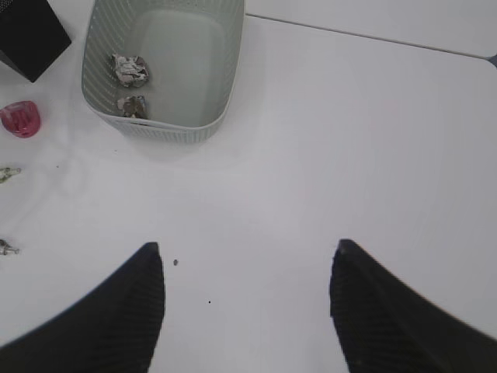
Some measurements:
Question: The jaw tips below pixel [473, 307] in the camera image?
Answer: No

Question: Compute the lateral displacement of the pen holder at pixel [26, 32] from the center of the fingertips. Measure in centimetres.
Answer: Left 22.7 cm

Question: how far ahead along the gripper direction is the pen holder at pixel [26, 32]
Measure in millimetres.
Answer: Approx. 340 mm

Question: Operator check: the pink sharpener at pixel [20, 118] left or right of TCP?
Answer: Left

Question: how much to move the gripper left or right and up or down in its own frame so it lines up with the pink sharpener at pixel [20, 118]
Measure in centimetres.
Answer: Left 25.2 cm, then down 5.4 cm

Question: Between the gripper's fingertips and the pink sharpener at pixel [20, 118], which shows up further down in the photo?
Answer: The gripper's fingertips

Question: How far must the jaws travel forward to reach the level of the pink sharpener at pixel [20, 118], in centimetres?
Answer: Approx. 33.3 cm

